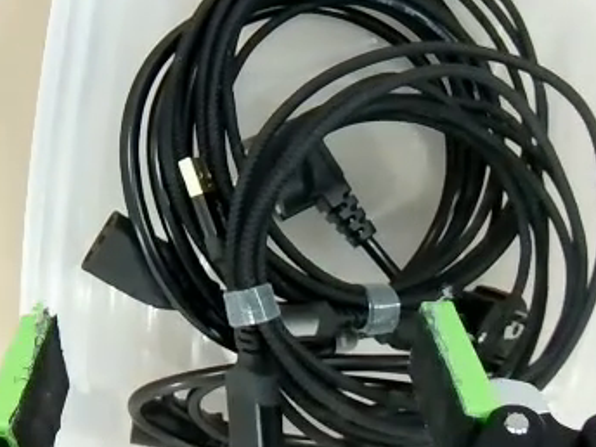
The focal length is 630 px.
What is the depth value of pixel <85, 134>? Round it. About 19 centimeters.
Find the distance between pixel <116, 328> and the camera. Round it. About 30 centimeters.
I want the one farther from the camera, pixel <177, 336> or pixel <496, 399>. Pixel <177, 336>.
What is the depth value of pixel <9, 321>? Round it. About 30 centimeters.
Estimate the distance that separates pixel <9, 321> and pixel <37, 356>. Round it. About 20 centimeters.
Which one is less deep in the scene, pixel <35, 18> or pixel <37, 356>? Pixel <37, 356>.
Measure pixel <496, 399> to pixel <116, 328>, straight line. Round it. About 22 centimeters.
